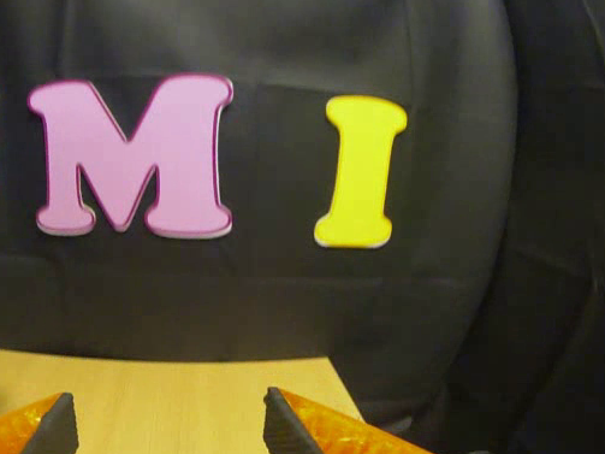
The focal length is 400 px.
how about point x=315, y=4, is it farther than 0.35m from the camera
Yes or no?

yes

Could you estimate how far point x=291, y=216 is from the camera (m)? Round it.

0.70m

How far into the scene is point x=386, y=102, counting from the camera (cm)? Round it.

71cm

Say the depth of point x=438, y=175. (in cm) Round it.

78cm

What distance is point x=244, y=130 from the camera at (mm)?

634mm

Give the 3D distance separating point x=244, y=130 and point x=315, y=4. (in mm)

325mm

